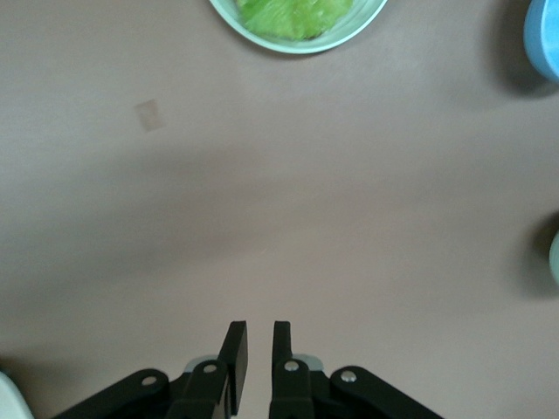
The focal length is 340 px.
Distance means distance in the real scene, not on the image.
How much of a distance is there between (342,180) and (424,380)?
33.5 centimetres

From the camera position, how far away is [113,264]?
41.1cm

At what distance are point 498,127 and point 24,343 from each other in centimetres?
64.8

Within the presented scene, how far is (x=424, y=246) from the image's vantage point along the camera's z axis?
43.3cm

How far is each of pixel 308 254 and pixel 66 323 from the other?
0.323 m

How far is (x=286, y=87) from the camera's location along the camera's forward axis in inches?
14.36

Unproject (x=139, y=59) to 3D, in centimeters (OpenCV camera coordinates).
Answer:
(-14.8, -15.9, 34.7)

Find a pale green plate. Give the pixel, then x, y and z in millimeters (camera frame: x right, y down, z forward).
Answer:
[301,46], at (19, -166, 335)

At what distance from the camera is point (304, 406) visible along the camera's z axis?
0.294 ft

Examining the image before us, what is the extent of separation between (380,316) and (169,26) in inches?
16.92

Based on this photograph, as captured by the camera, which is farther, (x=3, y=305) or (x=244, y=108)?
(x=3, y=305)

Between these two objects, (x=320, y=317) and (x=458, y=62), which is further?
(x=320, y=317)

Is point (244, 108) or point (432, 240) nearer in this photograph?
point (244, 108)

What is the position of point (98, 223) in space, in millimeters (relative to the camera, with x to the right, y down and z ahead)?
(-216, 12, 394)

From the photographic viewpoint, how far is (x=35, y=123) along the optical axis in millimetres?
358

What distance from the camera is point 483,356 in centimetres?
49.4

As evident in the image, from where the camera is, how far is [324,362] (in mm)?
478

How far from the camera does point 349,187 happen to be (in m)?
0.403
